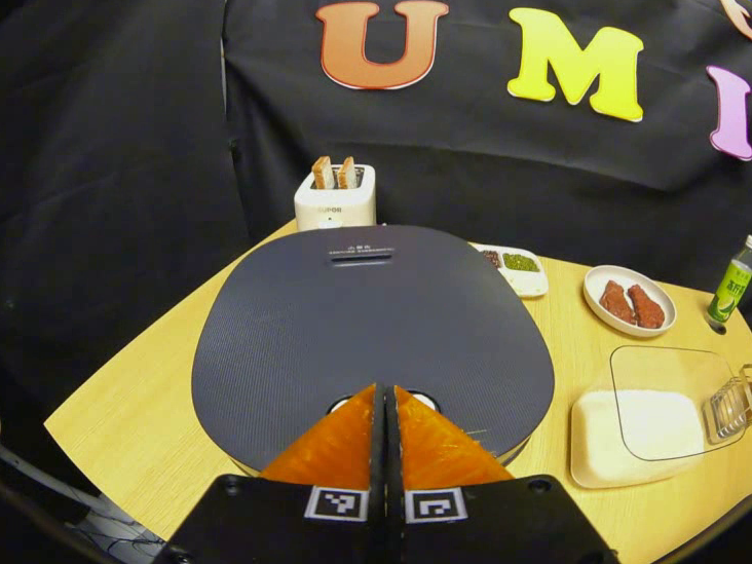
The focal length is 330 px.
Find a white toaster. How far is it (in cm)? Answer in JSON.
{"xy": [335, 202], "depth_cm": 44.3}
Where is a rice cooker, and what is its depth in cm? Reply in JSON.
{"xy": [370, 329], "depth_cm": 17.5}
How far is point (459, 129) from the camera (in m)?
0.632
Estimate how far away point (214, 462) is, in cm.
21.7
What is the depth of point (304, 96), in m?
0.644
